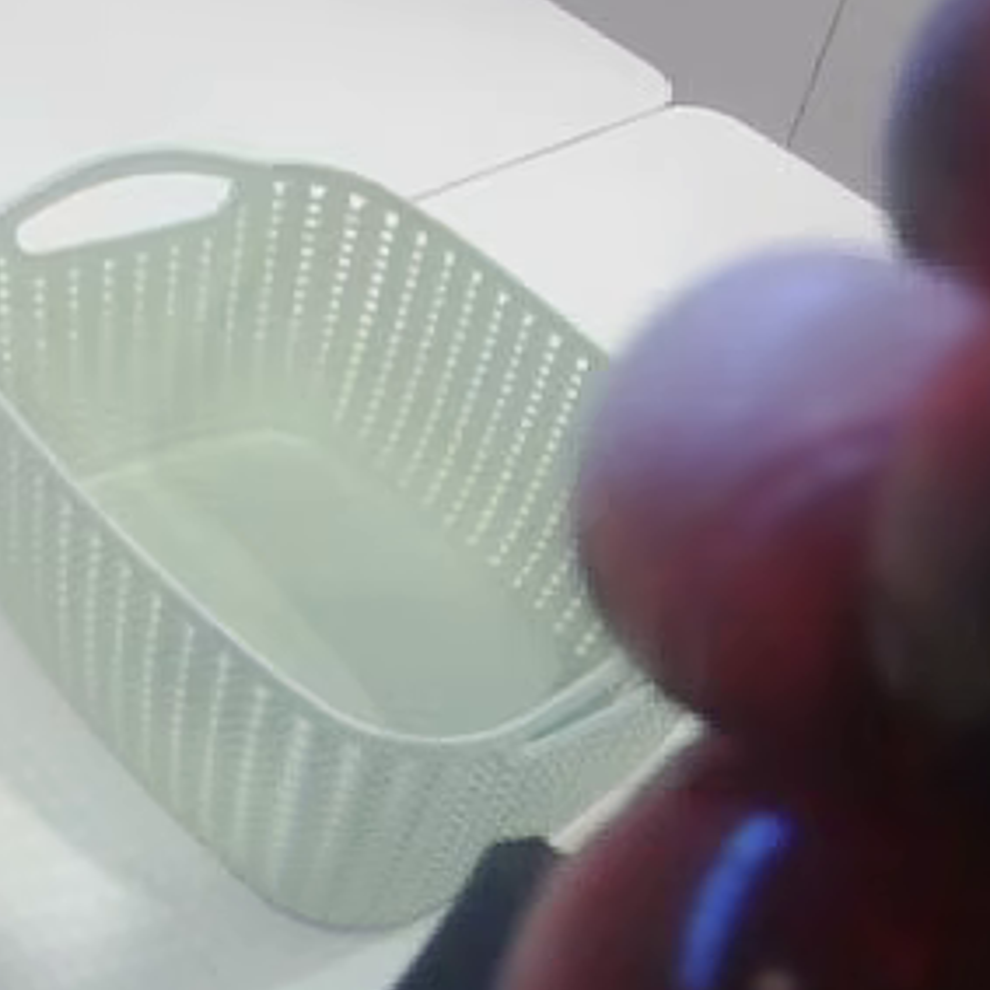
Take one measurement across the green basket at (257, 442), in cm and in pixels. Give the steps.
Real span: about 17.0 cm
Edge pixels: (46, 670), (572, 330)
Span in the image = sqrt((572 - 46)^2 + (670 - 330)^2) = 626 px
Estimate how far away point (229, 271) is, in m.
0.516
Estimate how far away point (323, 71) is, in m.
0.751
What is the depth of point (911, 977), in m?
0.070
